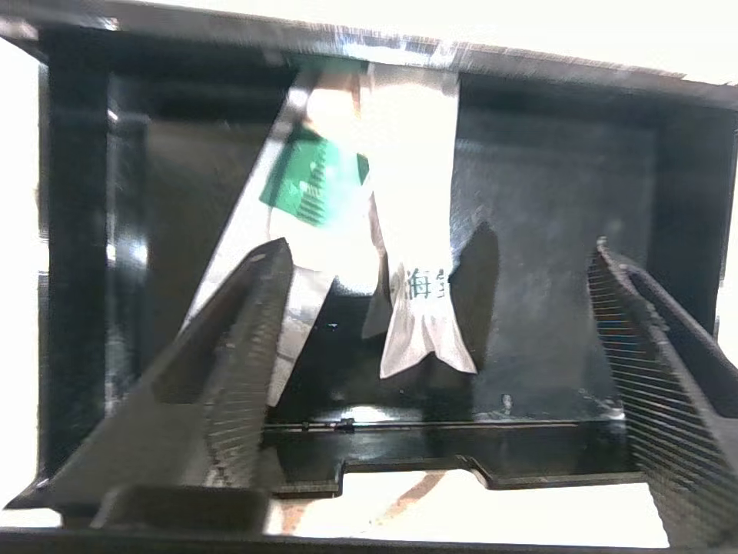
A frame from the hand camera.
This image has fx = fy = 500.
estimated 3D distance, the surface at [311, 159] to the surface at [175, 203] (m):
0.05
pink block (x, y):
Not in the image
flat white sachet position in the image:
[415, 254]
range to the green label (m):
0.17
